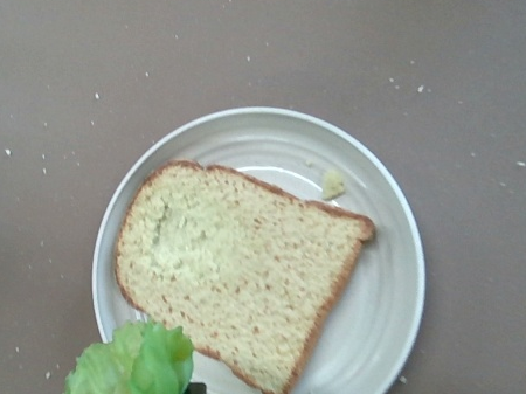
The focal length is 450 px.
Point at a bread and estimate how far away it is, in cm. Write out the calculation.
Location: (233, 261)
Opposite edges: (127, 211), (328, 315)
Size in the image = sqrt((328 - 127)**2 + (315 - 211)**2) = 226 px
True size ~ 13.9 cm
Distance from the camera = focal length * true size / size in the image = 450 * 13.9 / 226 = 27.7 cm
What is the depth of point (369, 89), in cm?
26.9
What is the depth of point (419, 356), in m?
0.245
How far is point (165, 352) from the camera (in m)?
0.154
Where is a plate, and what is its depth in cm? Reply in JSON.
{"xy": [285, 147], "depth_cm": 26.9}
